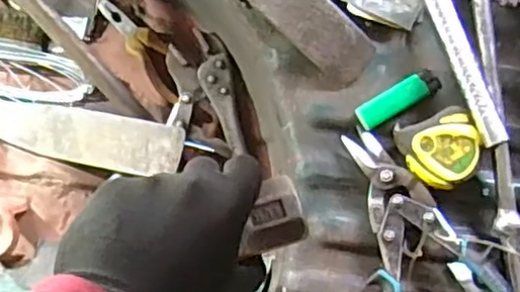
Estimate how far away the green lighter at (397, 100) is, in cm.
60.2
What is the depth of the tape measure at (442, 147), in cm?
58.2
